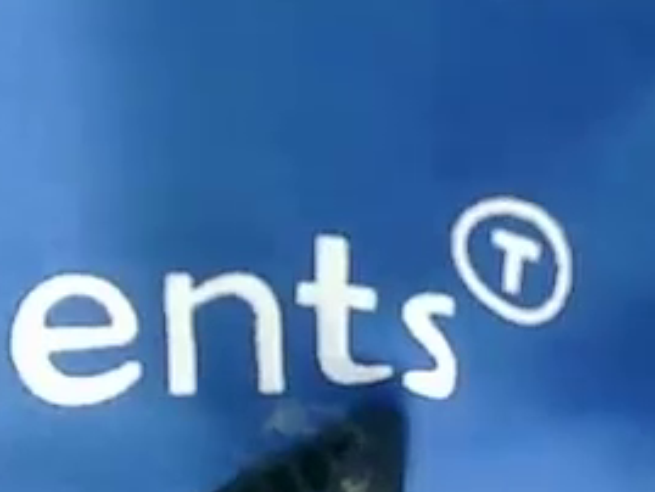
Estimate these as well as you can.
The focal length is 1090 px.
the point at (x=144, y=205) depth from viewpoint:
113 mm
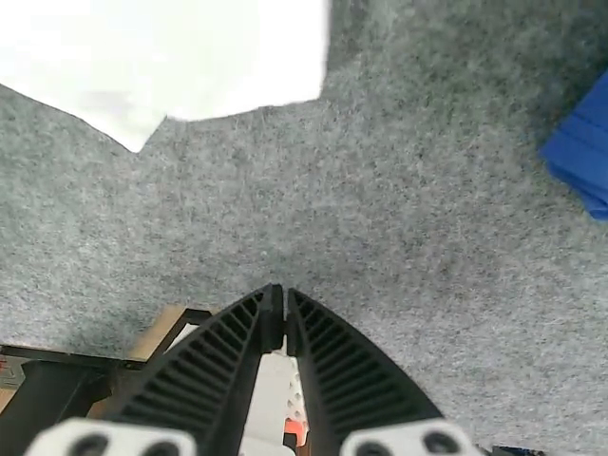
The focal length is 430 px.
the point at (x=327, y=154) depth from viewpoint:
182 mm
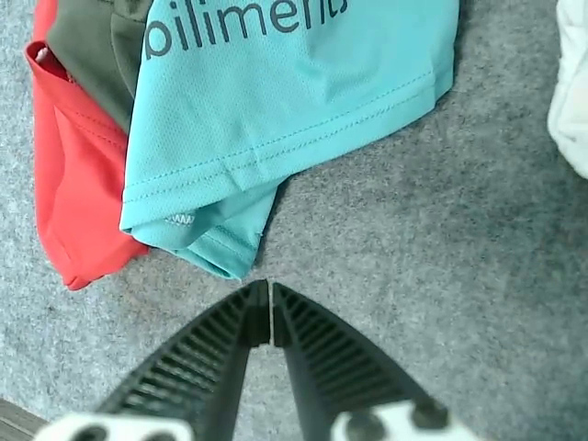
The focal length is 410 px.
the point at (x=218, y=220) depth from viewpoint:
201 mm
